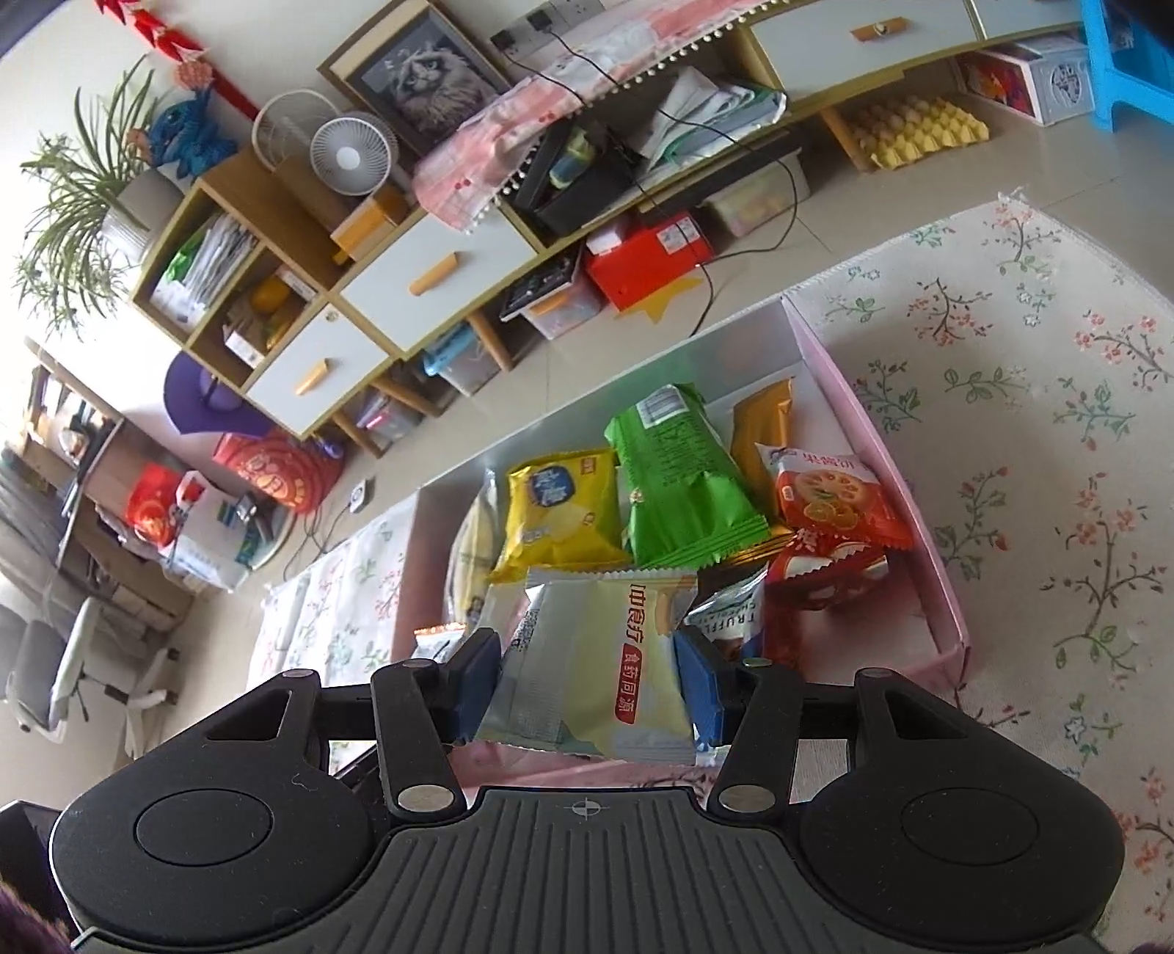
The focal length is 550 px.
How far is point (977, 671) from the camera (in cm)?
15.5
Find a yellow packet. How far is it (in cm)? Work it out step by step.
Position in the image: (555, 507)
Edges: (506, 522), (617, 506)
Span in the image = sqrt((617 - 506)^2 + (522 - 506)^2) = 112 px
True span ≈ 5.3 cm
Distance = focal length * true span / span in the image = 550 * 5.3 / 112 = 26.0 cm
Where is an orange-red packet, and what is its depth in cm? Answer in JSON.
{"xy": [833, 500], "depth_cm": 18.1}
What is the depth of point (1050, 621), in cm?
14.4
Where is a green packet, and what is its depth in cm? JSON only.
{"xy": [679, 485], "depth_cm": 20.8}
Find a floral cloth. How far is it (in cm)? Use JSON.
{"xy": [1043, 412], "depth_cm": 18.0}
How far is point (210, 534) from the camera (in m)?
1.489
